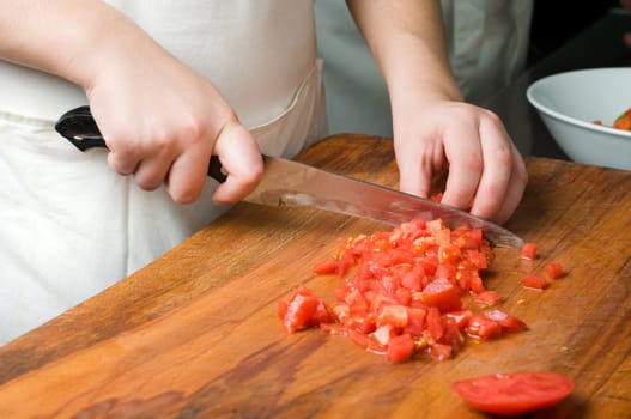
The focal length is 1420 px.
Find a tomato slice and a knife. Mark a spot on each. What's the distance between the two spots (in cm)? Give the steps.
Tomato slice: at (515, 392), depth ≈ 77.3 cm
Knife: at (314, 189), depth ≈ 96.4 cm
Difference in the image plane ≈ 15.8 cm
Depth difference = 96.4 - 77.3 = 19.1 cm
Straight-line distance = √(difference in the image plane² + depth difference²) = √(15.8² + 19.1²) = 24.8 cm
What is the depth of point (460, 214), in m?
0.949
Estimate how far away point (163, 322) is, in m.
0.861
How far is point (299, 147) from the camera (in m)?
1.115
